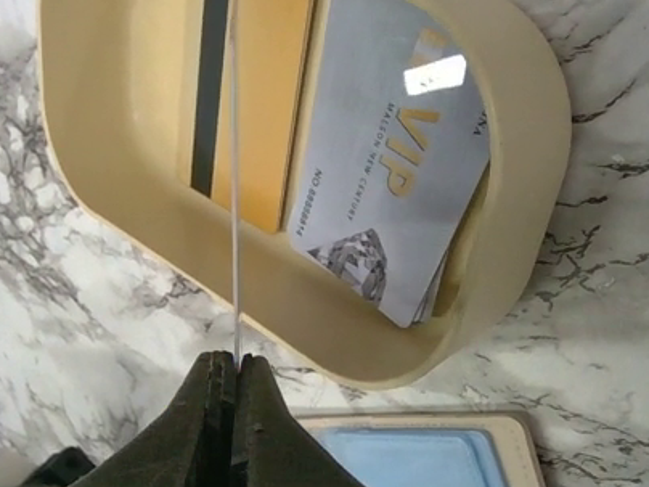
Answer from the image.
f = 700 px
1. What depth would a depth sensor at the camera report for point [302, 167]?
22.9 cm
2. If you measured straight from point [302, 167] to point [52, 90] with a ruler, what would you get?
10.6 cm
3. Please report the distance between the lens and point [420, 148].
19.9 cm
